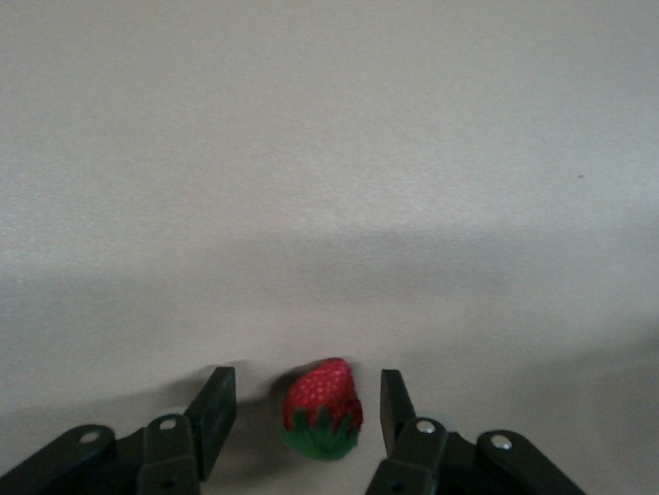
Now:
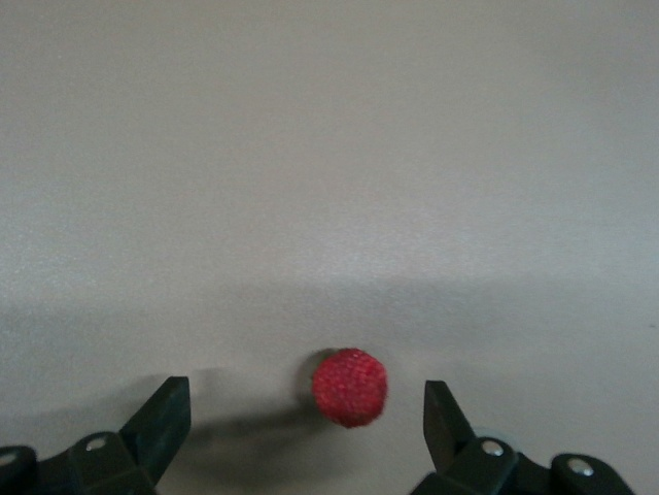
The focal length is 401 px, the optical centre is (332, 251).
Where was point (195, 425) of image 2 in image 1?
moved
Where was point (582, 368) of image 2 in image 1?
[492, 219]
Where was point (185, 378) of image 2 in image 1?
on the gripper
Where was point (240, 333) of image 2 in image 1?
[49, 160]
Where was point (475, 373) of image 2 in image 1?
[356, 219]
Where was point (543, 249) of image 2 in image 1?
[447, 79]
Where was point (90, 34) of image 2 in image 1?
out of view
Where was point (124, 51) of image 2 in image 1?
out of view
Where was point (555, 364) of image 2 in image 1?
[458, 213]
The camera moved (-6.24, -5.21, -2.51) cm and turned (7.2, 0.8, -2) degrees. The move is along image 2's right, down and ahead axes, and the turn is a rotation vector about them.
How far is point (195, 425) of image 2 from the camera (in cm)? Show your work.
In image 1: it moved, so can't triangulate
Depth by eye ≈ 15.7 cm
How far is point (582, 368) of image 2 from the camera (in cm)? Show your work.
In image 1: (492, 219)
Lens distortion: small
Without the rotation = (492, 219) rotated by (-7.2, -0.8, 2) degrees = (485, 275)
Disparity in x = 485 − 582 = -97 px
Pixels from centre = 485 − 332 = 153 px
Depth = (focal length × move right − pixels from centre × move ahead) / disparity = (401 × (-6.24) − 153 × (-2.51)) / (-97) = (-2502.24 − (-384.03)) / (-97) = -2118.21 / (-97) = 21.8 cm
